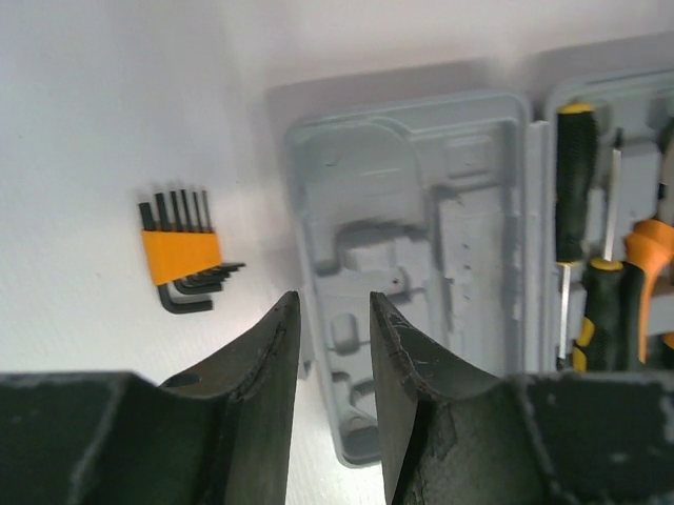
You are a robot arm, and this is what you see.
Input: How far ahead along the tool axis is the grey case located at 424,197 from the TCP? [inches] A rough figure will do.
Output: I'd say 3 inches.
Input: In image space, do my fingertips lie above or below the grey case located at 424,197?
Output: The fingertips appear below the grey case located at 424,197 in the image.
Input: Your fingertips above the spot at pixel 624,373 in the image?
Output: Yes.
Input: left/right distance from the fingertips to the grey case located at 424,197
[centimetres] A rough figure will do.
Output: Best guess: 5 centimetres right.
